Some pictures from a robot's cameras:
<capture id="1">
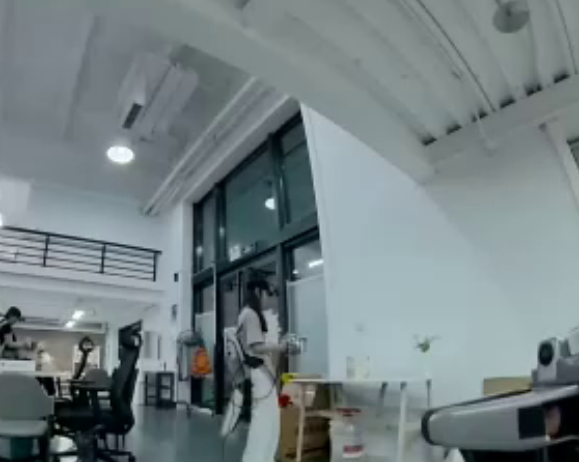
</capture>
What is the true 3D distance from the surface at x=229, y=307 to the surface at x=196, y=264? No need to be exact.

5 feet

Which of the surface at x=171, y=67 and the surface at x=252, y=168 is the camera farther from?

the surface at x=252, y=168

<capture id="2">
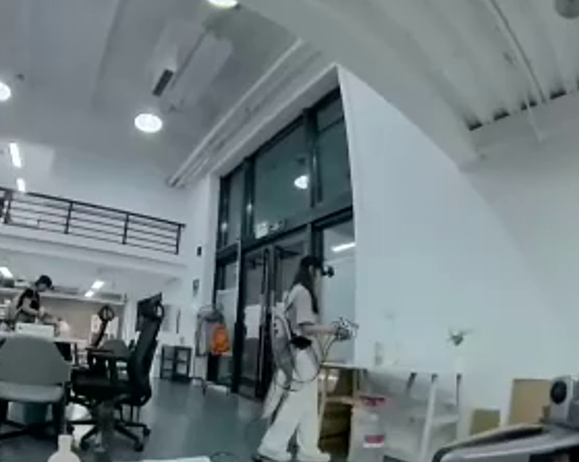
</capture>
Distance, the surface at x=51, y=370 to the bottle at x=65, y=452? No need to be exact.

4 feet

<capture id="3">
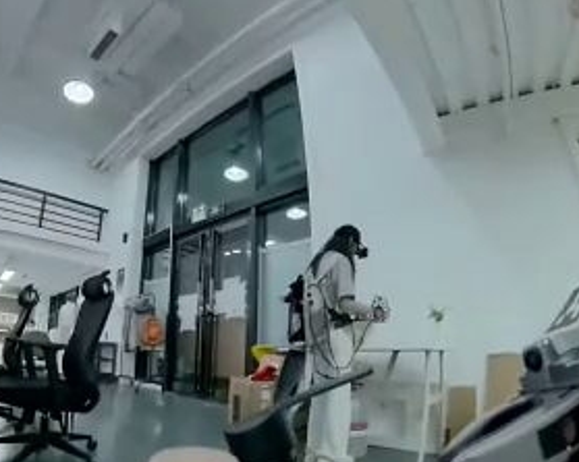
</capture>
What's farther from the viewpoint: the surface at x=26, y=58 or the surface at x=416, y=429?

the surface at x=26, y=58

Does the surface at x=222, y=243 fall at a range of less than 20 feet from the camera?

yes

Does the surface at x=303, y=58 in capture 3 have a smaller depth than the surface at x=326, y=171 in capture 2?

yes

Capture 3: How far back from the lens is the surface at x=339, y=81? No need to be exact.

12 feet

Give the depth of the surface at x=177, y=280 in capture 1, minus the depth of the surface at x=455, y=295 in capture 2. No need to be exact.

12 feet

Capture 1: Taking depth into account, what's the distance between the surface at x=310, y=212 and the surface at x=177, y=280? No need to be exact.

11 feet

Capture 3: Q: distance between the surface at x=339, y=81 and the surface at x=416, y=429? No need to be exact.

12 feet

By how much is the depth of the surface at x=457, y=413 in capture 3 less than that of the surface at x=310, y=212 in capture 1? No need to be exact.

8 feet

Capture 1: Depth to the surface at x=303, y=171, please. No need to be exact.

16 feet

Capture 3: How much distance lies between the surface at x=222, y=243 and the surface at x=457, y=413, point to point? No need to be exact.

12 feet

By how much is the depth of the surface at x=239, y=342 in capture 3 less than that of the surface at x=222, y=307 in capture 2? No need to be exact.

6 feet

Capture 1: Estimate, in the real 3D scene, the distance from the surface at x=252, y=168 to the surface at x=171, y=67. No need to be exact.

7 feet

